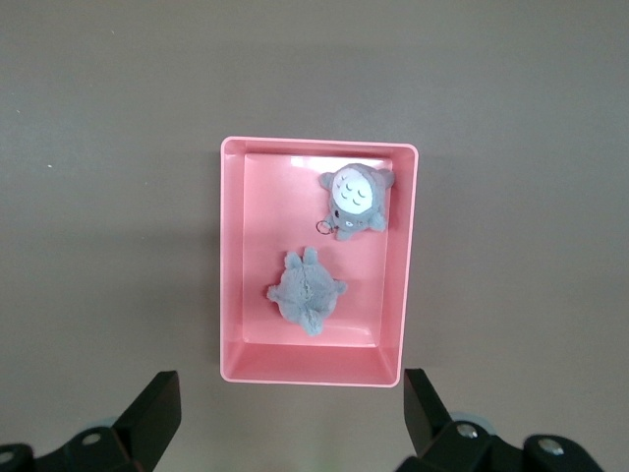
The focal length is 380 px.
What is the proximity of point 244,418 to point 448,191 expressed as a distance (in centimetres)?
48.7

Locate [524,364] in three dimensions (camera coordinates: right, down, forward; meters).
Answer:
(0.335, 0.205, 0.610)

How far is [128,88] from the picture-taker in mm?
542

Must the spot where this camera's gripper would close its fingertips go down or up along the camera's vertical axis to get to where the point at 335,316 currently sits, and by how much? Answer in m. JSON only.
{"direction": "down", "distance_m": 0.064}

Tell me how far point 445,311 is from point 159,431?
534 mm

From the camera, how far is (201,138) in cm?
55.4

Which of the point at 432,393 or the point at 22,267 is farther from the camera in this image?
the point at 22,267

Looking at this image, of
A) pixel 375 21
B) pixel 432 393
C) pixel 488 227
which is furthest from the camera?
pixel 488 227

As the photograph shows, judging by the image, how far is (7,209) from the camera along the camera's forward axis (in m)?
0.568

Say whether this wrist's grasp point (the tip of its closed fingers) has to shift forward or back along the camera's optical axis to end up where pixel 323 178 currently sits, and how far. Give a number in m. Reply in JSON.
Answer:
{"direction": "forward", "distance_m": 0.394}

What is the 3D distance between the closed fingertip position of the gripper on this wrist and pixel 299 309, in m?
0.362

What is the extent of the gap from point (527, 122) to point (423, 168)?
16.5 centimetres

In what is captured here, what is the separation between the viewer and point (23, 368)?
1.993ft

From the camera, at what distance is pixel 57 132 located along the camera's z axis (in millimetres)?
551

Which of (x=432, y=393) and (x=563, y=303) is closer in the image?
(x=432, y=393)

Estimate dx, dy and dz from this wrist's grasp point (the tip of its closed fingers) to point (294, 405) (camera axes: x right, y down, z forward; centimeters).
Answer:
(-2.6, 21.5, 45.5)

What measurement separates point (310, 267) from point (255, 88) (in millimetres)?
268

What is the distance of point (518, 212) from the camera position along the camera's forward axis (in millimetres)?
572

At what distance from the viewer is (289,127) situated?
0.552m

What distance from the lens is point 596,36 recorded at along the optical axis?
53.3 cm

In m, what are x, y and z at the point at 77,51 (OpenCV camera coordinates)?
(-0.340, -0.264, 0.534)

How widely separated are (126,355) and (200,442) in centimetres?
19.0

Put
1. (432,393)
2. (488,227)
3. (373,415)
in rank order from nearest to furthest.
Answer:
(432,393) < (488,227) < (373,415)

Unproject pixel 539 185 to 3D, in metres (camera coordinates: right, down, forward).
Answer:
(0.333, -0.078, 0.566)

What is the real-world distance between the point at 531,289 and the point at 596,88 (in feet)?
1.008

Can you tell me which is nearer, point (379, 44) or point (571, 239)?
point (379, 44)

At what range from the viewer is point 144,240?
57.7cm
